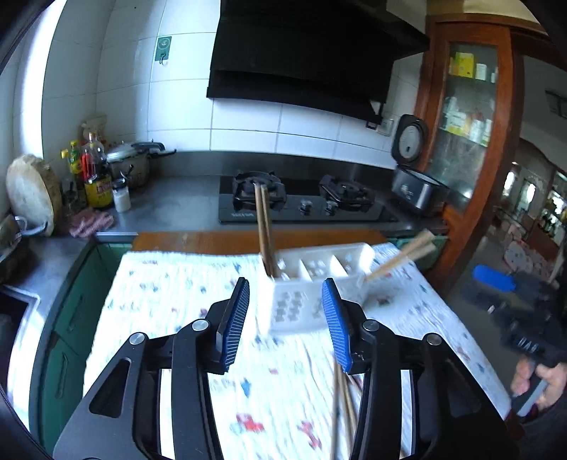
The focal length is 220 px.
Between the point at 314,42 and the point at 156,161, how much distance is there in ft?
3.020

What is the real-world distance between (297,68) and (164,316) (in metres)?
0.997

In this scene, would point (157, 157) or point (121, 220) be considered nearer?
point (121, 220)

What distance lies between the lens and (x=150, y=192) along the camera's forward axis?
2.516ft

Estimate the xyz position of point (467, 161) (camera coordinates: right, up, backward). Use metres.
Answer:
(0.993, 0.370, -0.844)

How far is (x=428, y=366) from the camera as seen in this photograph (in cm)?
5.2

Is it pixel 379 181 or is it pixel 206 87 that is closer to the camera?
pixel 206 87

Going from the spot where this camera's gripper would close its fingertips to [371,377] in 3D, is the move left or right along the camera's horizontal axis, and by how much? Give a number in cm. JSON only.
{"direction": "right", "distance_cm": 2.7}

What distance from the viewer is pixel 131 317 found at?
306mm

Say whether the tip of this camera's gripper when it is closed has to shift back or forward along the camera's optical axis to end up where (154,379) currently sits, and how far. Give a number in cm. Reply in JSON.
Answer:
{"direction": "back", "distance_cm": 7.6}

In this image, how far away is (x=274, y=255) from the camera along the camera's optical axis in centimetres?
30.5

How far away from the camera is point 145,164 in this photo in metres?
0.765

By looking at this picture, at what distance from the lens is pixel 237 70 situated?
2.359ft

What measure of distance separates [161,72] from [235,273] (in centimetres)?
96.3

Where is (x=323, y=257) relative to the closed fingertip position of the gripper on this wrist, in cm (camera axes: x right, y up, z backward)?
(6.0, -1.1, -22.1)

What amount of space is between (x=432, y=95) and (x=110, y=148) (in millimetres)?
1755

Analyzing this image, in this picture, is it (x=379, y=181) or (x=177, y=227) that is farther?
(x=379, y=181)

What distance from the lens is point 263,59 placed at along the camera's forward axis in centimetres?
71.5

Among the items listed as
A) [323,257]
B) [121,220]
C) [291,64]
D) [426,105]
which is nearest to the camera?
[323,257]

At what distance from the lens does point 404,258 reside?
11.51 inches

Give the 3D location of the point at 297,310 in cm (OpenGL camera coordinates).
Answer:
(1.7, -12.4, -31.5)

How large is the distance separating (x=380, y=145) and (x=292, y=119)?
0.573 meters

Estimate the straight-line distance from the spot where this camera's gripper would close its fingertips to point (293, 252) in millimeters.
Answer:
199

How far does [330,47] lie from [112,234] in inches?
44.82

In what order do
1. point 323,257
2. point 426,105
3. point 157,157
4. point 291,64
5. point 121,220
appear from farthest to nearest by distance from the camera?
1. point 426,105
2. point 157,157
3. point 291,64
4. point 121,220
5. point 323,257

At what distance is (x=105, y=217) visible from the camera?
534 millimetres

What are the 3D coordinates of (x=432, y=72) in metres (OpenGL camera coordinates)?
(0.907, 0.969, -0.851)
